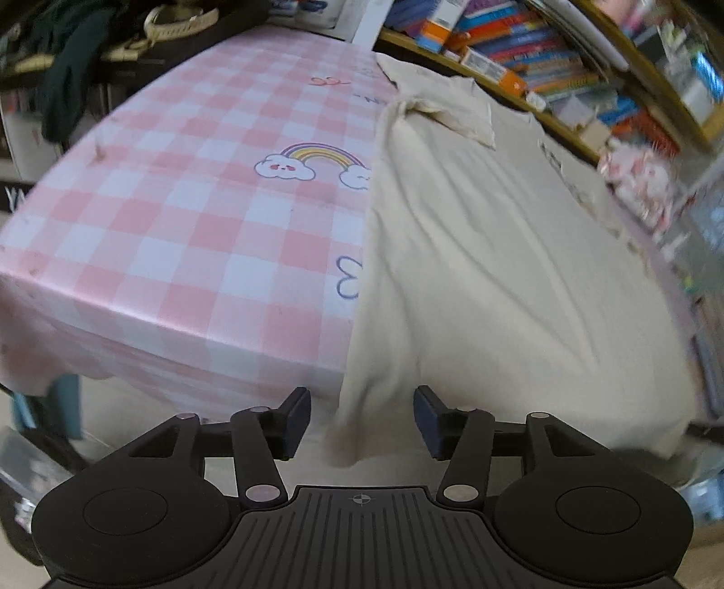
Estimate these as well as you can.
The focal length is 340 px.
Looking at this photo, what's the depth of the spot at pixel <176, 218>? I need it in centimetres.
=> 16.4 centimetres
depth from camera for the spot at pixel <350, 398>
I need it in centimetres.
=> 15.0 centimetres
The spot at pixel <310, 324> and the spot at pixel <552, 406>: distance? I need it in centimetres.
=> 15.9 centimetres
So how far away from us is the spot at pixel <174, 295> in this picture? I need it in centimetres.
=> 14.3 centimetres
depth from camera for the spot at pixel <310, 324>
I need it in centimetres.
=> 16.1 centimetres
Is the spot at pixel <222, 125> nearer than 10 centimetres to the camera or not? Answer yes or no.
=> no
